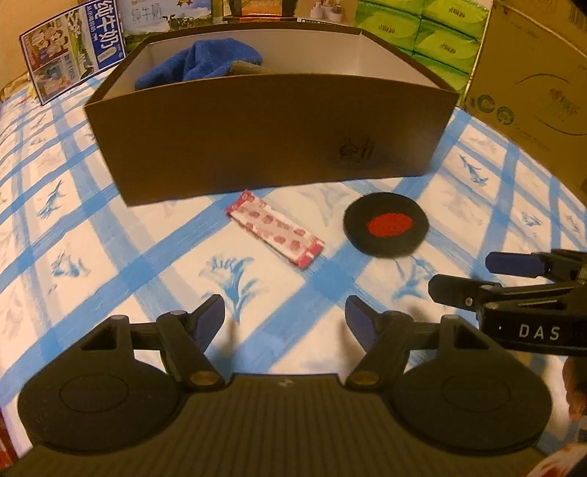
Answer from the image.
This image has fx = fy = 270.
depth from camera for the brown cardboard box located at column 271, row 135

About 21.9 cm.

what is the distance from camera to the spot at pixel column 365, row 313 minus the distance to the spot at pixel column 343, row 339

That's about -7.7 cm.

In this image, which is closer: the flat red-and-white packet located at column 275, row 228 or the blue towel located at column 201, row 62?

The flat red-and-white packet is nearer the lens.

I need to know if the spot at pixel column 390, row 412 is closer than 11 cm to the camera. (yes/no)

Yes.

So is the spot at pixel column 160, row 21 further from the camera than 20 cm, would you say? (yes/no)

Yes.

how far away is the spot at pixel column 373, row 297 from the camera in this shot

Depth: 20.7 cm.

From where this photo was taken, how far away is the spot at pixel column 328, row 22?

46.7 cm, roughly.

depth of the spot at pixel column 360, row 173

About 27.8 cm from the camera.

